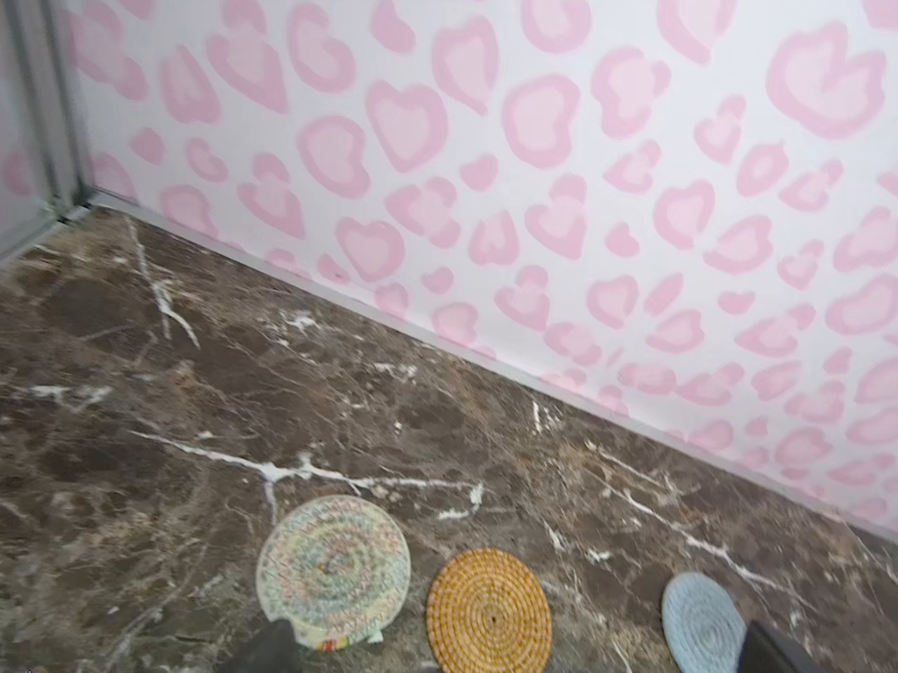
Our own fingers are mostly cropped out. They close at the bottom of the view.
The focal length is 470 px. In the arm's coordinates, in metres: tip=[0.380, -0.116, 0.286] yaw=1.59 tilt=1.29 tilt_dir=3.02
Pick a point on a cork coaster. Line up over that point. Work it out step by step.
Cork coaster: at (488, 613)
Where the gripper would land: below the image
Gap right in the image ≈ 0.109 m
Gap up in the image ≈ 0.112 m
Image right, in the arm's axes = (cos(yaw), sin(yaw)) = (cos(1.59), sin(1.59)) = (-0.019, 1.000)
Image up, in the arm's axes = (-sin(yaw), cos(yaw)) = (-1.000, -0.019)
Move = gap right × image right + gap up × image up = 0.109 × (-0.019, 1.000) + 0.112 × (-1.000, -0.019) = (-0.114, 0.107) m
Goal = tip + move = (0.380, -0.116) + (-0.114, 0.107) = (0.266, -0.009) m
Distance to move = √((-0.114)² + 0.107²) = 0.156 m
Lined up already (within 0.02 m)? 0.156 ≥ 0.02, so no
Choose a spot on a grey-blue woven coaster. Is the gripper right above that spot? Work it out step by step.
Grey-blue woven coaster: at (703, 621)
Where the gripper would land: below the image
Gap right in the image ≈ 0.334 m
Gap up in the image ≈ 0.135 m
Image right, in the arm's axes = (cos(yaw), sin(yaw)) = (cos(1.59), sin(1.59)) = (-0.019, 1.000)
Image up, in the arm's axes = (-sin(yaw), cos(yaw)) = (-1.000, -0.019)
Move = gap right × image right + gap up × image up = 0.334 × (-0.019, 1.000) + 0.135 × (-1.000, -0.019) = (-0.141, 0.331) m
Goal = tip + move = (0.380, -0.116) + (-0.141, 0.331) = (0.239, 0.215) m
Distance to move = √((-0.141)² + 0.331²) = 0.360 m
Lined up (within 0.02 m)? 0.360 ≥ 0.02, so no
